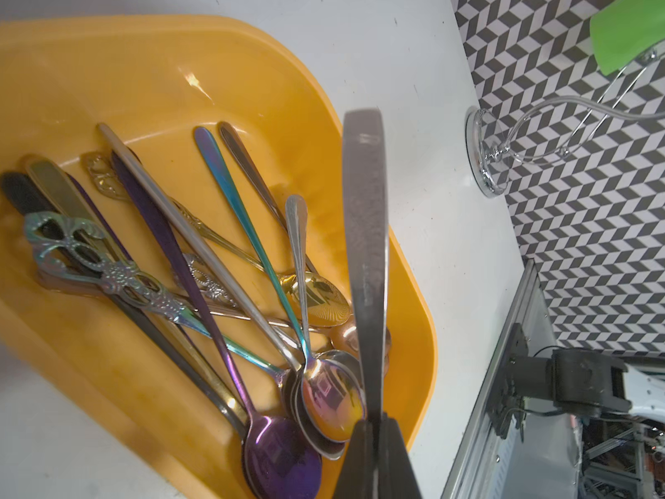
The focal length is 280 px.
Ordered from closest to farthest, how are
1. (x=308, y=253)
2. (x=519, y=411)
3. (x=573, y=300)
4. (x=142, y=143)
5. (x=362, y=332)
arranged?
(x=362, y=332)
(x=142, y=143)
(x=308, y=253)
(x=519, y=411)
(x=573, y=300)

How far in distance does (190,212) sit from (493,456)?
492 millimetres

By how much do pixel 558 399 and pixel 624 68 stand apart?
45.1 centimetres

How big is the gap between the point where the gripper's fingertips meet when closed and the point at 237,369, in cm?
11.1

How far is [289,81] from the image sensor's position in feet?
0.578

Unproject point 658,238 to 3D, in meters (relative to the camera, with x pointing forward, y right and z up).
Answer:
(0.451, 0.597, 0.023)

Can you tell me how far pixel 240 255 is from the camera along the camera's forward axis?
0.646 ft

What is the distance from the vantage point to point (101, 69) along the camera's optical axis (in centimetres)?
13.0

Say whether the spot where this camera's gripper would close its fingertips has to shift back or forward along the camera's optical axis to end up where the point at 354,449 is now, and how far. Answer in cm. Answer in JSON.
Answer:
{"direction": "back", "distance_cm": 2.0}

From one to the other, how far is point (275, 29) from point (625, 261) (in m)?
0.700

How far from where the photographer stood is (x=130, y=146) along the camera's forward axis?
16.8 cm

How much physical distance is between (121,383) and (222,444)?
65mm

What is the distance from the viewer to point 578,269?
0.555m

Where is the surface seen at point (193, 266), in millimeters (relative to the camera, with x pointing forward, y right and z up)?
(175, -81, -11)

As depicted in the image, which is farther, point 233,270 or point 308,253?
point 308,253

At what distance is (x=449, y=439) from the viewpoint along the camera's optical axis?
330 millimetres

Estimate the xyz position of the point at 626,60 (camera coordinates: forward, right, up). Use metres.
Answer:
(0.368, 0.414, 0.252)

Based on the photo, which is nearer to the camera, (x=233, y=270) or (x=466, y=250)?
(x=233, y=270)

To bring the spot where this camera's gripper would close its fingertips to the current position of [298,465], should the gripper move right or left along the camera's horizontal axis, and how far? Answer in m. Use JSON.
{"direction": "left", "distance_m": 0.019}

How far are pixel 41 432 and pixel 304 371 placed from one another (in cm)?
12.5

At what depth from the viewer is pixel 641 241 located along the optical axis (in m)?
0.467

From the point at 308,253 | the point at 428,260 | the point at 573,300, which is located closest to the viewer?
the point at 308,253

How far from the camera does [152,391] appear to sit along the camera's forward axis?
0.154 meters

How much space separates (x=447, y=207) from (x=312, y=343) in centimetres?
30.1

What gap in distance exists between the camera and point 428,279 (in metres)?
0.350

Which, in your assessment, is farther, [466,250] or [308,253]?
[466,250]

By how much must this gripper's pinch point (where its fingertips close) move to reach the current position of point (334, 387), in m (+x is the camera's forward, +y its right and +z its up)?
(0.104, -0.008, -0.036)
